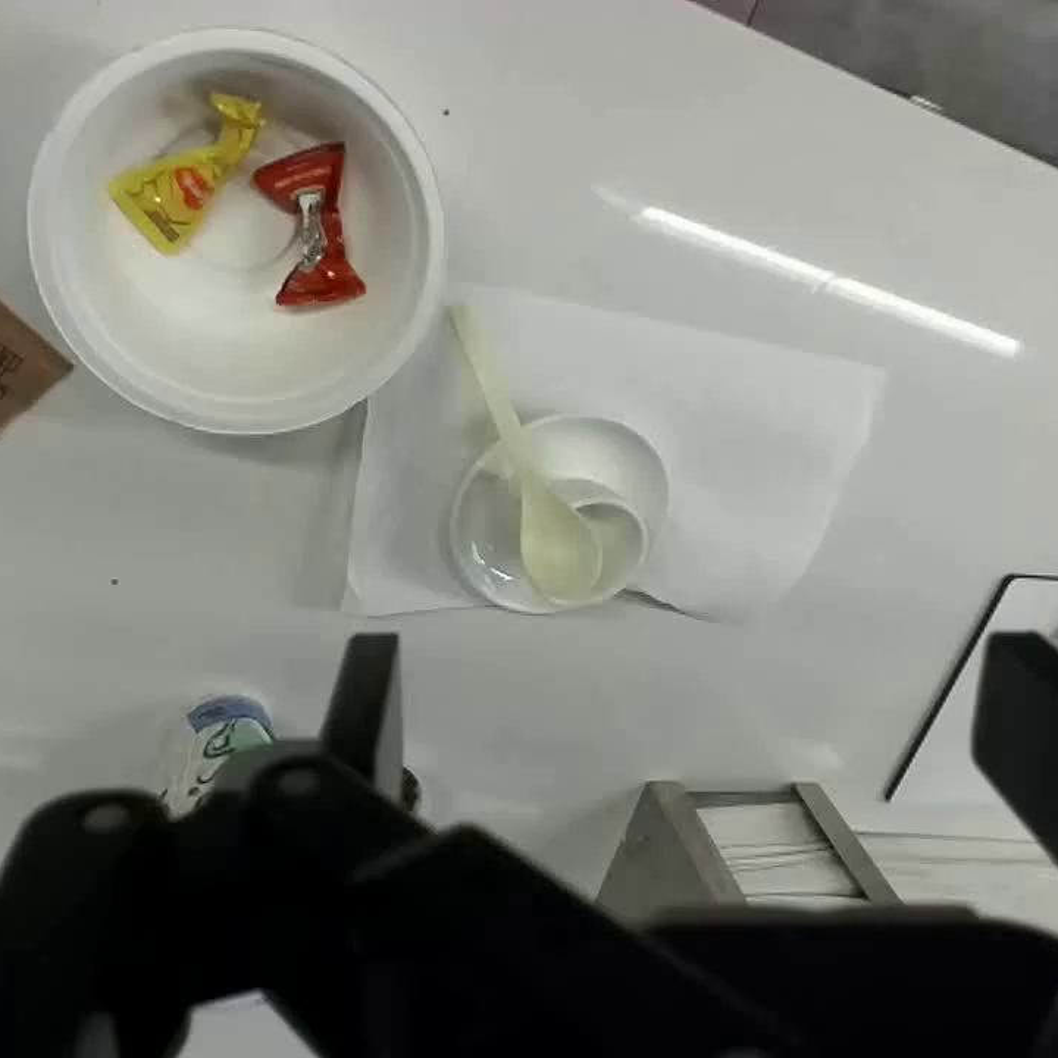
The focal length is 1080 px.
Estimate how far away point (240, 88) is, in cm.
40.8
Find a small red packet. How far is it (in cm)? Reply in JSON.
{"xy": [316, 235], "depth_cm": 45.6}
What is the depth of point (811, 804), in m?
0.741
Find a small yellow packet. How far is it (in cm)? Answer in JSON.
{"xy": [187, 184], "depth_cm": 42.4}
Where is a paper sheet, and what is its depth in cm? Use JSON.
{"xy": [764, 441], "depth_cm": 58.7}
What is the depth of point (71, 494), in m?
0.503
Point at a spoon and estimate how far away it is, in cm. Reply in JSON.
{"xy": [503, 412], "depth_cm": 50.0}
